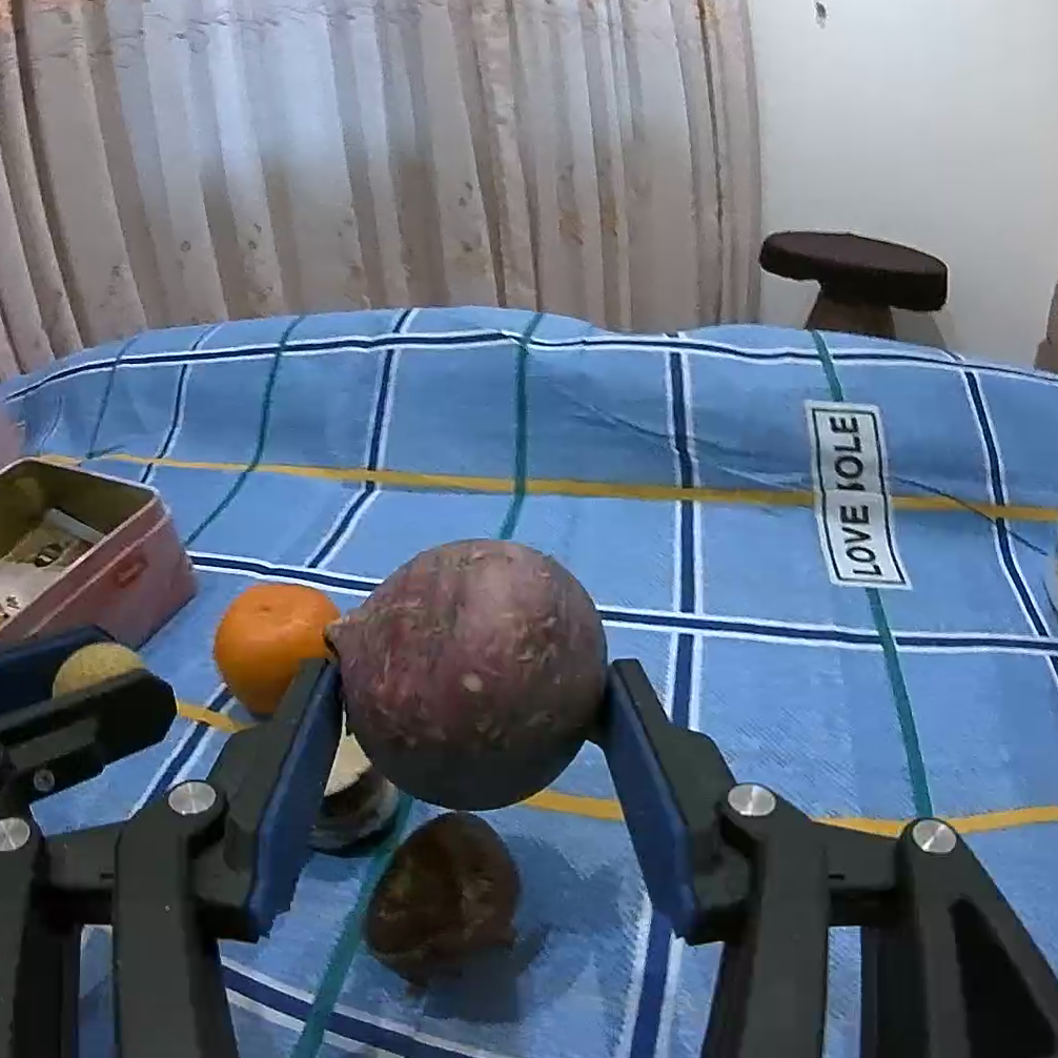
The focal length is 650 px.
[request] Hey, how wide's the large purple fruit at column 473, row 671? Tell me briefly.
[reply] Just about 4.7 cm.
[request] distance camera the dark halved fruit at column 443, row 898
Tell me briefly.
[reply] 12.2 cm.
